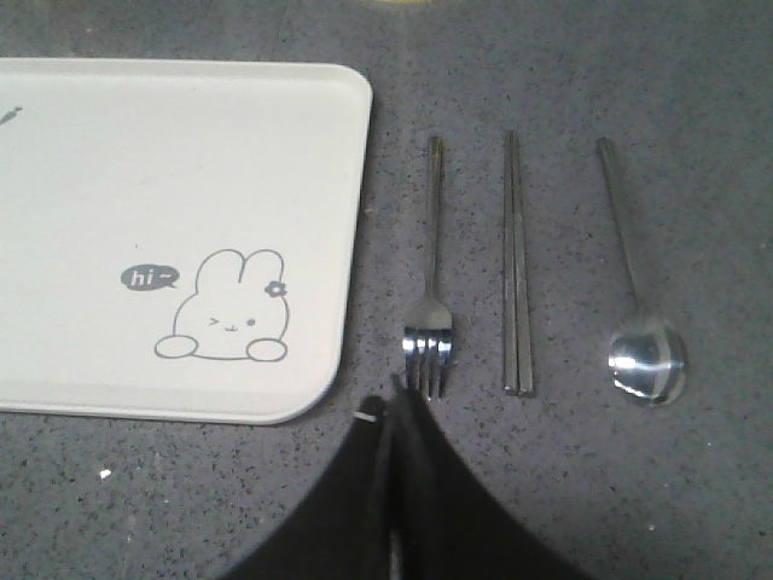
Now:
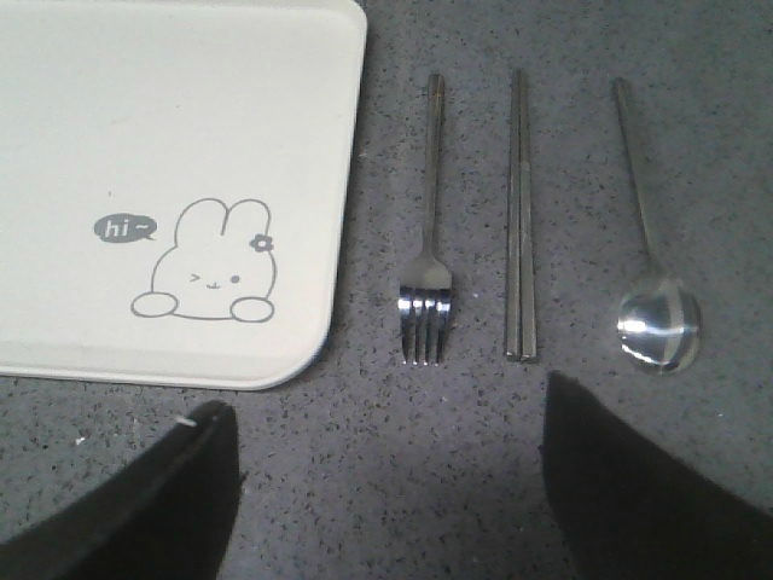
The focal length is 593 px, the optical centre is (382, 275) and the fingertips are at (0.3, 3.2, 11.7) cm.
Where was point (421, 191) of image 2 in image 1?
[423, 240]
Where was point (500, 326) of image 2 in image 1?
[499, 363]
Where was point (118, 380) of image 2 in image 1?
[142, 416]
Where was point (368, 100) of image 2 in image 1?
[374, 161]
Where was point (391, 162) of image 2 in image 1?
[395, 215]
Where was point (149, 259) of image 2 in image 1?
[171, 305]
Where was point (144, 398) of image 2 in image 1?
[165, 433]
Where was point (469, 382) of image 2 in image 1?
[470, 415]
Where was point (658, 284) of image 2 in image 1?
[646, 323]
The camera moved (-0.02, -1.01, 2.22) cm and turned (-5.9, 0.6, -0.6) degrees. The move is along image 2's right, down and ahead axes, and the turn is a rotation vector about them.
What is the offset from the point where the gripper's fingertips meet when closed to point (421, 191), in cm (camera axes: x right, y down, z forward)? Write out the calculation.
In image 1: (423, 240)
Lens distortion: small
With the camera's turn undone = (423, 240) rotated by (5.9, -0.6, 0.6) degrees = (418, 179)
Disparity in y = 179 − 191 = -12 px
Pixels from centre = 179 − 275 = -96 px
Depth = (focal length × move down − pixels from centre × move ahead) ÷ disparity = (593 × (-1.01) − (-96) × 2.22) ÷ (-12) = (-598.93 − (-213.12)) ÷ (-12) = -385.81 ÷ (-12) = 32.2 cm
Right of the camera = (x − centre x) × depth ÷ focal length = (421 − 382) × 32.2 ÷ 593 = 2.1 cm
Down from the camera = (y − centre y) × depth ÷ focal length = (191 − 275) × 32.2 ÷ 593 = -4.6 cm
From the fingertips = (right, down, depth) − fingertips = (2.1, -4.6, 32.2) − (0.3, 3.2, 11.7) = (1.8, -7.8, 20.5) cm
Between the fingers? no
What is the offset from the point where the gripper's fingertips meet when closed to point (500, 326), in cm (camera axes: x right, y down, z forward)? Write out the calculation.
In image 1: (499, 363)
Lens distortion: small
With the camera's turn undone = (499, 363) rotated by (5.9, -0.6, 0.6) degrees = (491, 302)
Disparity in y = 302 − 326 = -24 px
Pixels from centre = 302 − 275 = 27 px
Depth = (focal length × move down − pixels from centre × move ahead) ÷ disparity = (593 × (-1.01) − 27 × 2.22) ÷ (-24) = (-598.93 − 59.94) ÷ (-24) = -658.87 ÷ (-24) = 27.5 cm
Right of the camera = (x − centre x) × depth ÷ focal length = (500 − 382) × 27.5 ÷ 593 = 5.5 cm
Down from the camera = (y − centre y) × depth ÷ focal length = (326 − 275) × 27.5 ÷ 593 = 2.4 cm
From the fingertips = (right, down, depth) − fingertips = (5.5, 2.4, 27.5) − (0.3, 3.2, 11.7) = (5.2, -0.8, 15.8) cm
Between the fingers? no
